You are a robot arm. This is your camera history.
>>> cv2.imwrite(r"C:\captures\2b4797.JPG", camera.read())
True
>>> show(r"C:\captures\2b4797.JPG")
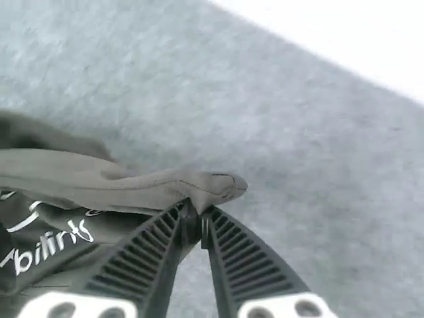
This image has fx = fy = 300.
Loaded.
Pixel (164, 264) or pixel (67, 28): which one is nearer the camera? pixel (164, 264)
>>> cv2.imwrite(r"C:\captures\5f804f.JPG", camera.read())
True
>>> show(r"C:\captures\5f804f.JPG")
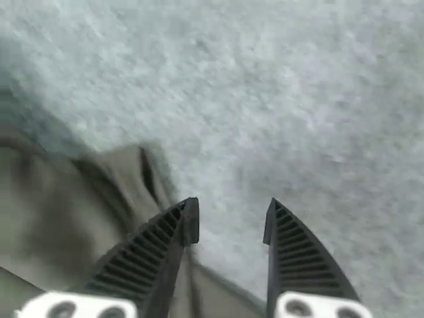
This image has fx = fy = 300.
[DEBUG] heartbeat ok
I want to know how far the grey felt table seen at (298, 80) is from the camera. around 15.6 cm
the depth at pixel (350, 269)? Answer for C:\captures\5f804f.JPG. around 17.7 cm
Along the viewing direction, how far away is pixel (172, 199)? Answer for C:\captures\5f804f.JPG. around 16.6 cm
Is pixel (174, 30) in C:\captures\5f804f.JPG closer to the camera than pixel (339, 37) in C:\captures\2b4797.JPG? yes
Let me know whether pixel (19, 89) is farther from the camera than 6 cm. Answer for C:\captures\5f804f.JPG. yes
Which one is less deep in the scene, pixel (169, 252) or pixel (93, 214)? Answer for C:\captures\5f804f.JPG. pixel (169, 252)
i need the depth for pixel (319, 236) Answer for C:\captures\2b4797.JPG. around 28.3 cm
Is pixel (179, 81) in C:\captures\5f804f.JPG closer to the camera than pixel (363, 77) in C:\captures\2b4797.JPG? yes
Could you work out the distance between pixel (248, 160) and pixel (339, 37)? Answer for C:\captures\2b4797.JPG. around 17.5 cm
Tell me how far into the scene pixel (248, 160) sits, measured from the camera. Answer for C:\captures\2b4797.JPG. around 29.0 cm
